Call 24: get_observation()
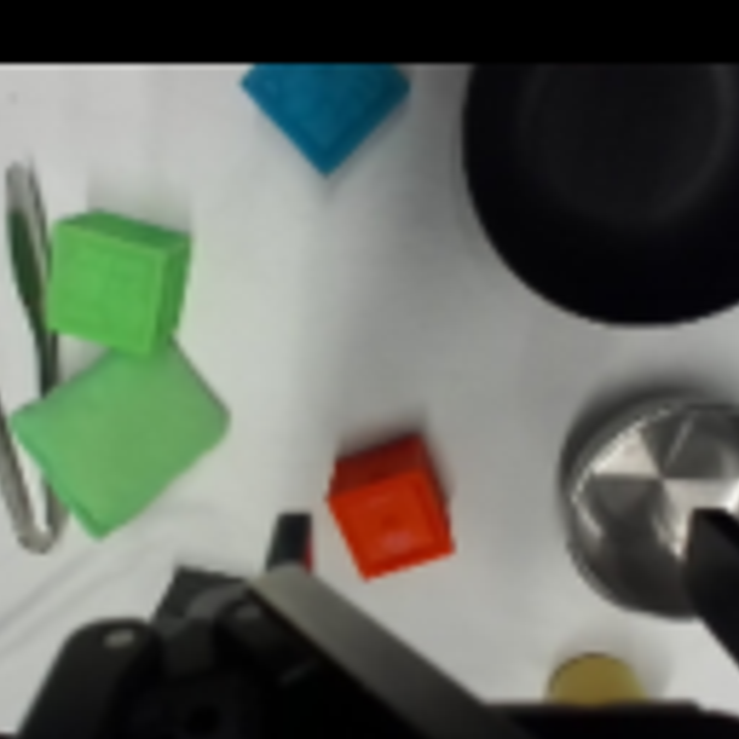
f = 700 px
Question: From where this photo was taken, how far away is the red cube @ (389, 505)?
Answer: 15.2 inches.

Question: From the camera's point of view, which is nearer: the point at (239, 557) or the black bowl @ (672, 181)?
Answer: The black bowl @ (672, 181).

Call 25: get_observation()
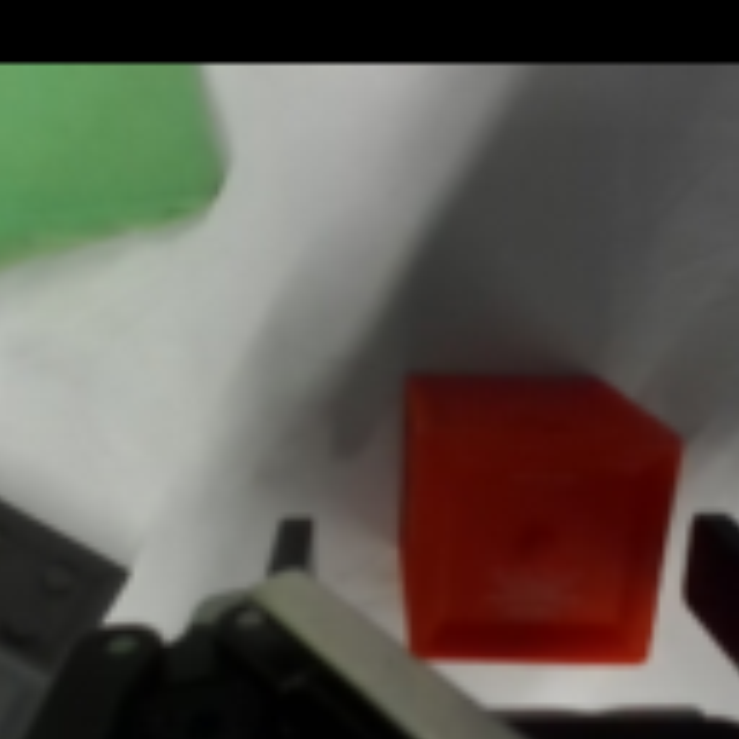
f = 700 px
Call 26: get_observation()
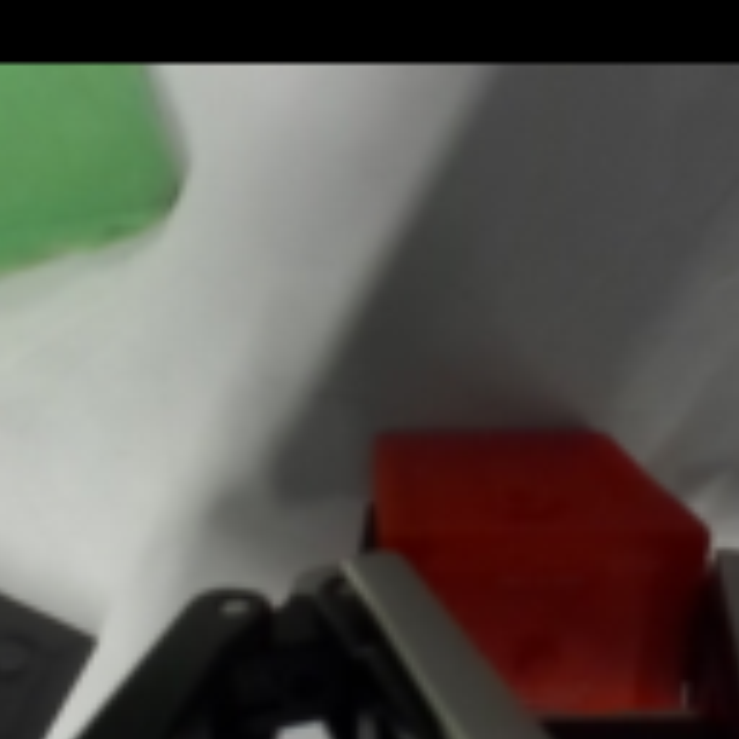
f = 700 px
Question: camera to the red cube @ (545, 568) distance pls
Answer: 4.5 inches.

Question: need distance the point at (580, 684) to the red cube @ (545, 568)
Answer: 0.9 inches.

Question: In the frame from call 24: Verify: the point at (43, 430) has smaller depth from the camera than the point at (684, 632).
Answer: Yes.

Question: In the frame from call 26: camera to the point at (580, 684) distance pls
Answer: 4.6 inches.

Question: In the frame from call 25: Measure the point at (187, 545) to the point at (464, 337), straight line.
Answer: 4.1 inches.

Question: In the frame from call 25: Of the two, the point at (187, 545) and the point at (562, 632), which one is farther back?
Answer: The point at (187, 545).

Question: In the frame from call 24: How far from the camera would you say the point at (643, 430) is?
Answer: 16.4 inches.

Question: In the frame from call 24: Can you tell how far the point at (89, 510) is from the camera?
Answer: 14.6 inches.

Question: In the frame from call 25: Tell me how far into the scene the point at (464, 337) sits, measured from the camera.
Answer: 7.7 inches.

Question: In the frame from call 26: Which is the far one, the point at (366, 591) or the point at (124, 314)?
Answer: The point at (124, 314).

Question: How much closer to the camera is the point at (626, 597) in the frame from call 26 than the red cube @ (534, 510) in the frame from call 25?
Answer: 1.4 inches.

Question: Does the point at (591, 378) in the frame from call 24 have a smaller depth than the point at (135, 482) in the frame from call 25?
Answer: No.

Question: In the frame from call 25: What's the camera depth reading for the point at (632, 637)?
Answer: 6.2 inches.

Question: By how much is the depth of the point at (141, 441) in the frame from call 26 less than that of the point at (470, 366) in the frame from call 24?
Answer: 9.7 inches.

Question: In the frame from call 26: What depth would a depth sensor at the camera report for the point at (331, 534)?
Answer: 6.8 inches.

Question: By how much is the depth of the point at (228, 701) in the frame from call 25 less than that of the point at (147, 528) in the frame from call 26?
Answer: 3.0 inches.

